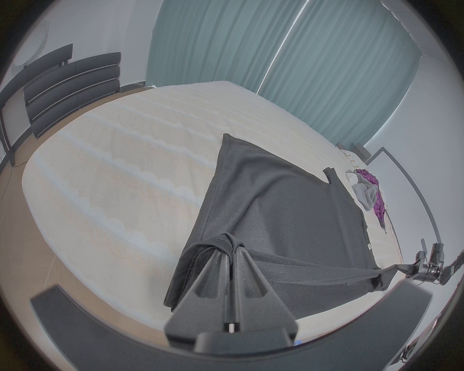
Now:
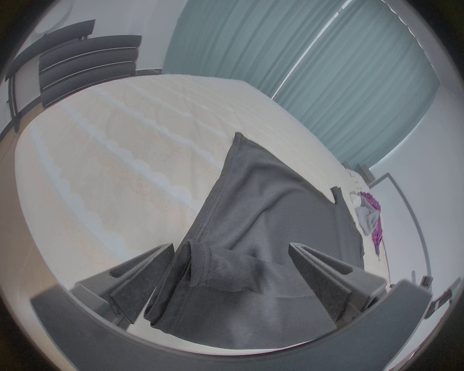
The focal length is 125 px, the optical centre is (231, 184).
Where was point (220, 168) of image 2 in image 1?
[214, 167]
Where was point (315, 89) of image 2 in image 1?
[297, 77]
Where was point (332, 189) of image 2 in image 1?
[324, 170]
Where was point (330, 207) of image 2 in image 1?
[324, 187]
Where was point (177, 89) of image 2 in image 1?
[165, 102]
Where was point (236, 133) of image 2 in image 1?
[224, 134]
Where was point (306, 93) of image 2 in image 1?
[289, 82]
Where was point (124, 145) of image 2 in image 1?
[130, 161]
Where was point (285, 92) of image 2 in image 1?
[269, 84]
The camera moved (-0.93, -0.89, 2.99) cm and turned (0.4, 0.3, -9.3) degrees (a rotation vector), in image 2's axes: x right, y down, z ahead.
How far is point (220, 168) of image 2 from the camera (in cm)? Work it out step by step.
In image 1: (214, 167)
Lens distortion: small
Corrected for the turn = (214, 167) rotated by (-0.4, -0.3, 9.3) degrees = (216, 165)
Shift in x = 216 - 220 = -4 px, too small to triangulate
Depth by eye ≈ 18.4 cm
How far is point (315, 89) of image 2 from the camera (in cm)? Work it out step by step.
In image 1: (297, 77)
Lens distortion: too large to triangulate
Depth by eye ≈ 99.3 cm
